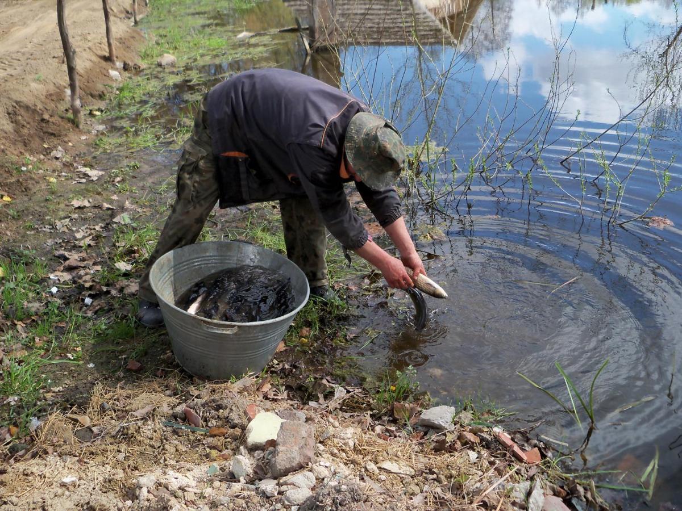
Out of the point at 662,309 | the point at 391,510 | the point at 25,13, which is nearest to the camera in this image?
the point at 391,510

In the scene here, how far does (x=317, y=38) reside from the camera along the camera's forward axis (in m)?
11.7

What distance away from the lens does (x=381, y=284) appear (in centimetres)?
489

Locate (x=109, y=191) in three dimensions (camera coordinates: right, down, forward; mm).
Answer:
(-2445, -677, 6137)

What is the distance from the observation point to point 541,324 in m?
4.45

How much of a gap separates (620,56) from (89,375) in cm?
1000

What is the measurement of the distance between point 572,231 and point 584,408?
9.08 feet

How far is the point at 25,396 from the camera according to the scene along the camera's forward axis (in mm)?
3361

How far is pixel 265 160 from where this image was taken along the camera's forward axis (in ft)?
11.9

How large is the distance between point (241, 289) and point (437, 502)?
1.85 meters

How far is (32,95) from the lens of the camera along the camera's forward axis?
7793 mm

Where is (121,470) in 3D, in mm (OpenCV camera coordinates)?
(-1074, 1058, 2844)

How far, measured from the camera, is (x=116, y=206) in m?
5.83

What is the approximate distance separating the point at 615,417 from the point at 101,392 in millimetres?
3131

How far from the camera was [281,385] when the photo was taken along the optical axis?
3736 mm

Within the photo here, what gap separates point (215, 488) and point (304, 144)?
1774 mm

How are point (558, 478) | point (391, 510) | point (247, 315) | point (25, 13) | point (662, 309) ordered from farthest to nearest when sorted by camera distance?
point (25, 13)
point (662, 309)
point (247, 315)
point (558, 478)
point (391, 510)

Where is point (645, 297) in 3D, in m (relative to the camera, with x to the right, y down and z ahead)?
(2.45, 0.34, 4.66)

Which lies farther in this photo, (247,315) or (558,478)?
(247,315)

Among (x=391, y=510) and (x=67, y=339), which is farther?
(x=67, y=339)

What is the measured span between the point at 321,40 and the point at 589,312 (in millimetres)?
8580

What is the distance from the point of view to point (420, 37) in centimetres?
1100

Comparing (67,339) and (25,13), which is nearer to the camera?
(67,339)
